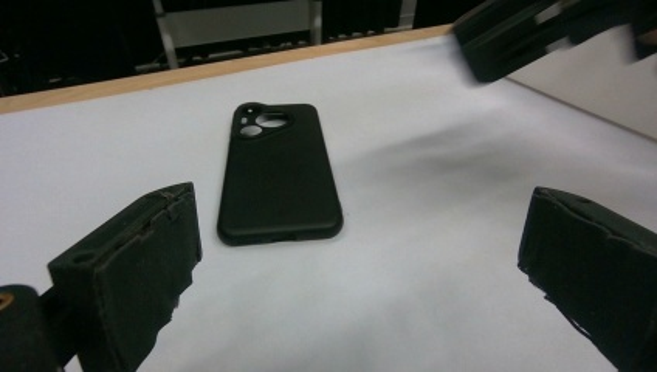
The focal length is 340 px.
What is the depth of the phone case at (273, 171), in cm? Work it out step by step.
Physical size: about 7.6 cm
Edge pixels: (225, 175), (330, 167)
Size in pixels = sqrt((330 - 225)^2 + (175 - 167)^2) = 105 px
Depth = focal length * physical size / size in pixels = 340 * 7.6 / 105 = 24.6 cm
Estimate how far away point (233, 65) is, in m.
0.470
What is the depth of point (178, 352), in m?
0.155
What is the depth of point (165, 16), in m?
1.440
